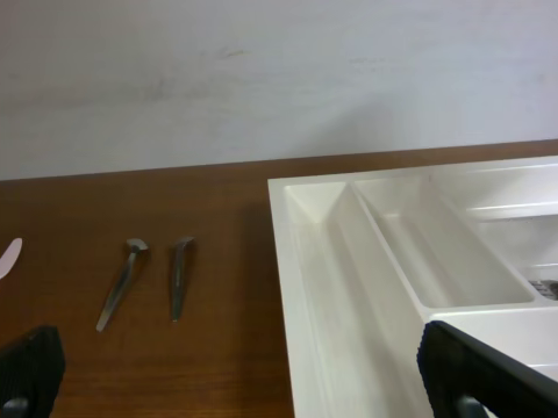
In the left-right direction, how far is the silver metal fork located at 553,289 from the fingers, in millimeters?
Right 268 millimetres.
lateral offset of the long shiny metal handle located at 117,292 from the gripper fingers, in millimeters?
Left 124 millimetres.
Would a 400 millimetres advance of the TCP along its approach vector fall short of the silver metal fork located at 553,289? Answer yes or no.
No.
In gripper-forward terms, how far away is the long shiny metal handle located at 117,292 from the tips, in millimeters?
226 millimetres.
